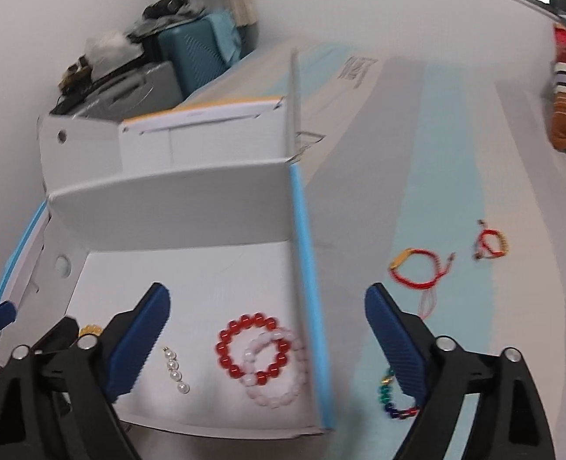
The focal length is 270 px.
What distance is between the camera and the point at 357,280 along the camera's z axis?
294 mm

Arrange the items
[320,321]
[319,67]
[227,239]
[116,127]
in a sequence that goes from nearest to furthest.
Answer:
[320,321], [227,239], [116,127], [319,67]

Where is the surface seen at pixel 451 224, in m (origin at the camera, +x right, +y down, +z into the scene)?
(0.244, -0.005, 0.335)

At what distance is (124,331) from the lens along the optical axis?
7.3 cm

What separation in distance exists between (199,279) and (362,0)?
3.763 ft

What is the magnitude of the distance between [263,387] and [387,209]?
28.2cm

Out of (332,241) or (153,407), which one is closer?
(153,407)

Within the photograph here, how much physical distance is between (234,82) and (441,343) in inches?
34.57

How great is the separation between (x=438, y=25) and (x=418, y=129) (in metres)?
0.650

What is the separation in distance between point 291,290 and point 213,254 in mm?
111

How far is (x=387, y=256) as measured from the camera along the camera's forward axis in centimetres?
31.0

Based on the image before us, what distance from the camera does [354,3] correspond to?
771 mm

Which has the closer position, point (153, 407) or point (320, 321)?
point (320, 321)

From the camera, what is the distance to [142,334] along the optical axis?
0.082m

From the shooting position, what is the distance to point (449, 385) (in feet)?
0.176

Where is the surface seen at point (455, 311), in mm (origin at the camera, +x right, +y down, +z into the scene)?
(195, 94, 249)

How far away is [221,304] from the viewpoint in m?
0.286

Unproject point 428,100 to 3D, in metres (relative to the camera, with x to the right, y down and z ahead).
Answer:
(0.425, -0.365, 0.629)

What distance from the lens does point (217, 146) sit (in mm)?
466

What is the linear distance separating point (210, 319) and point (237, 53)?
1.132 metres

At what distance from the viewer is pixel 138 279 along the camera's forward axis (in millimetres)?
312

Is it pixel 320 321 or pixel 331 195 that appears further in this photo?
pixel 331 195

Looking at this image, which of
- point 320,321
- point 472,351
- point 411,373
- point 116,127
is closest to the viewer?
point 411,373
